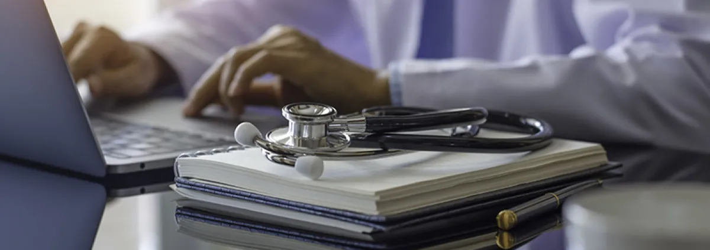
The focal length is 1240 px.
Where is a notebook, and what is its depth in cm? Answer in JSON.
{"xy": [377, 223], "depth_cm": 60.5}
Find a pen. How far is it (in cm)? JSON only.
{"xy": [541, 204], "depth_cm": 66.5}
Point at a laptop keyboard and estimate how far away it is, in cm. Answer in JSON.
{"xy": [146, 138], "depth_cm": 92.3}
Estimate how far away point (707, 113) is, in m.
1.091
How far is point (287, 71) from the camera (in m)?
1.106
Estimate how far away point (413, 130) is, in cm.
69.9
